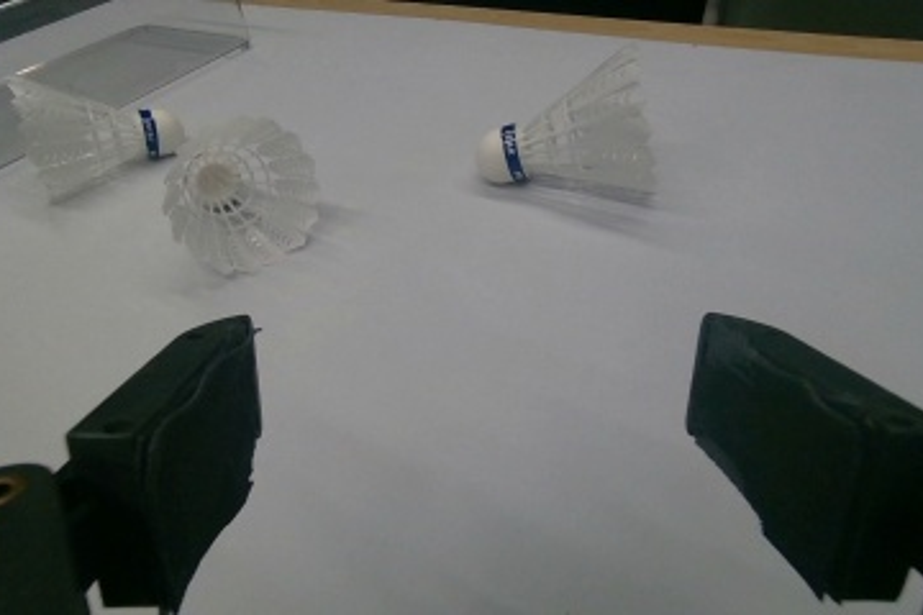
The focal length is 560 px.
<question>An arrow drawn on the photo from the white shuttlecock at pixel <242, 203> to the resting shuttlecock at pixel <580, 147> points which way horizontally, right or left? Answer in JSON.</question>
<answer>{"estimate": "right"}</answer>
<question>If something is placed just left of the resting shuttlecock at pixel <580, 147> in the picture, is it on the side of the resting shuttlecock at pixel <580, 147> that faces the white shuttlecock at pixel <242, 203>? Answer in JSON.</question>
<answer>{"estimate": "yes"}</answer>
